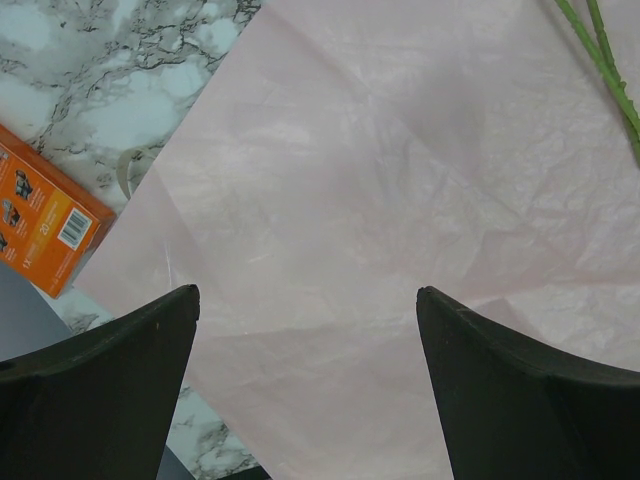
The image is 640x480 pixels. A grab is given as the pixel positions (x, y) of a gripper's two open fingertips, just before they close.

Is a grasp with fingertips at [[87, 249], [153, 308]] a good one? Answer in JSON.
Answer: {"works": false, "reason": "blocked"}

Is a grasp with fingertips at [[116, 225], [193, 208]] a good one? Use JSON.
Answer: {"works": false, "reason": "finger_hits_object"}

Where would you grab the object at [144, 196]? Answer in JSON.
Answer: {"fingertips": [[121, 196], [184, 250]]}

